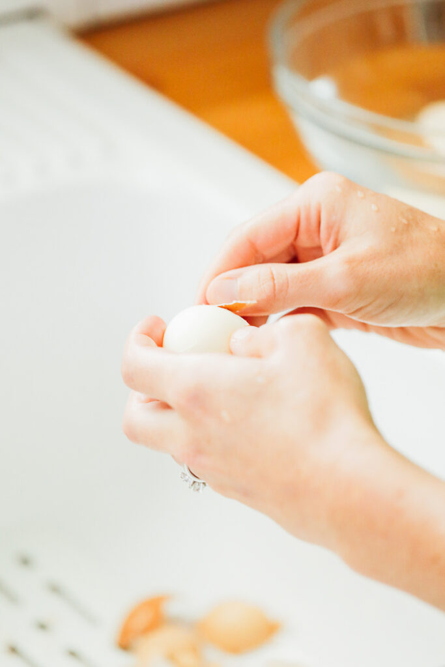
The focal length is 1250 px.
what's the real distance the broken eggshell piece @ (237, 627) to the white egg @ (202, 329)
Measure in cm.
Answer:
31.3 centimetres
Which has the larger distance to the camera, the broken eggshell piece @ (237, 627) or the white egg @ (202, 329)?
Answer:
The broken eggshell piece
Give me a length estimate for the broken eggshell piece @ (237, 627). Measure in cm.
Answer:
5.3 centimetres
